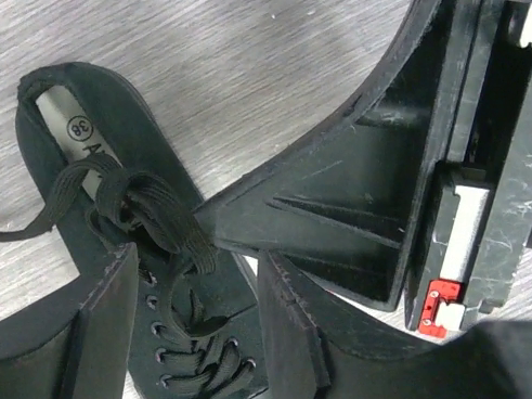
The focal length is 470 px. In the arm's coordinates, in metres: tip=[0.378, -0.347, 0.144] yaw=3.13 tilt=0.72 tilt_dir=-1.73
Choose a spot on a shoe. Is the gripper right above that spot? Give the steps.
Shoe: at (100, 156)
Where the gripper would land: (169, 194)
Offset right in the picture ~ -0.033 m
Offset up in the picture ~ 0.026 m
Picture right, in the arm's axes = (cos(yaw), sin(yaw)) = (cos(3.13), sin(3.13)) = (-1.000, 0.012)
Picture up, in the arm's axes = (-sin(yaw), cos(yaw)) = (-0.012, -1.000)
Move = offset right * picture right + offset up * picture up = -0.033 * (-1.000, 0.012) + 0.026 * (-0.012, -1.000) = (0.033, -0.026) m
New position = tip + move = (0.378, -0.347) + (0.033, -0.026) = (0.411, -0.373) m
Length of the move = sqrt(0.033**2 + (-0.026)**2) = 0.042 m
Lined up (within 0.02 m)? 0.042 >= 0.02, so no
